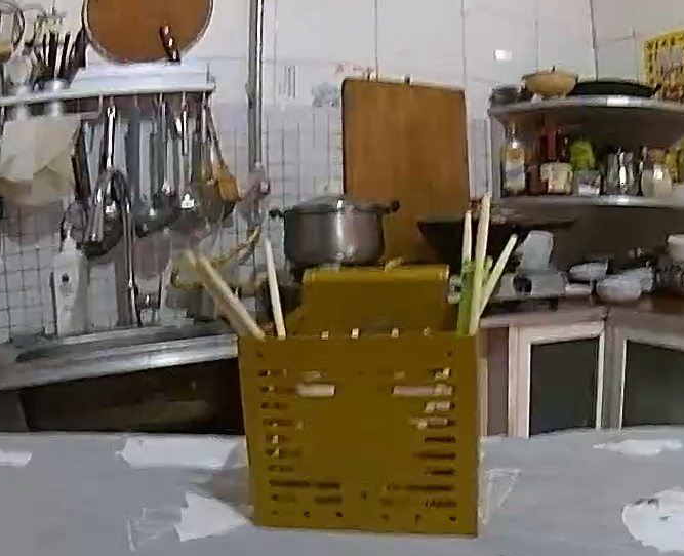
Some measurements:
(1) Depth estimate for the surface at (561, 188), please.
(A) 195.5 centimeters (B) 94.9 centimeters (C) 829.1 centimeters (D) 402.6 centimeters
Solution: (A) 195.5 centimeters
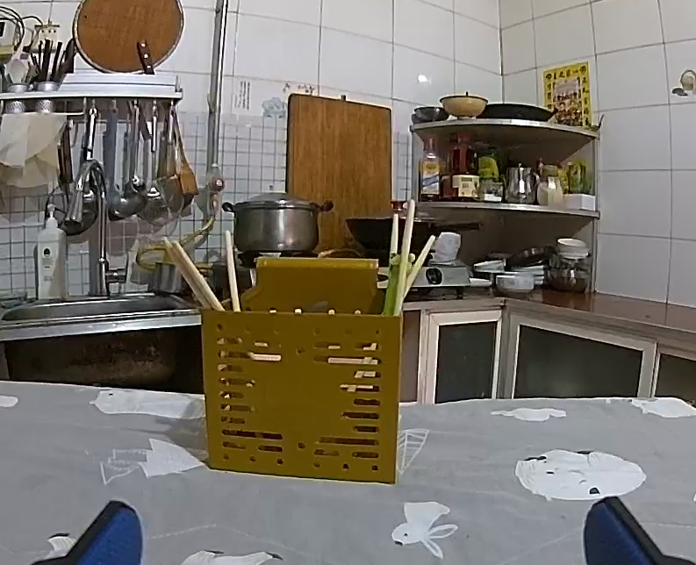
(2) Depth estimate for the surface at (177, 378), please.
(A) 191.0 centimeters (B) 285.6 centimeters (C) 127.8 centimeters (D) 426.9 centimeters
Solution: (C) 127.8 centimeters
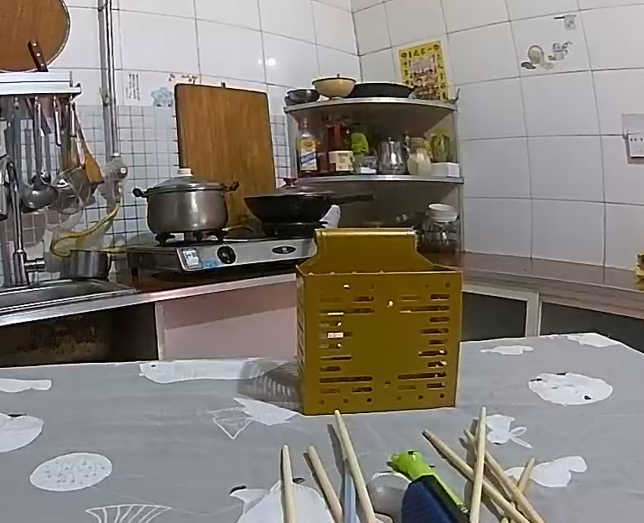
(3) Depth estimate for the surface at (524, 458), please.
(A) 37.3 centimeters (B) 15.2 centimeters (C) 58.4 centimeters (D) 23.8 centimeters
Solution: (A) 37.3 centimeters
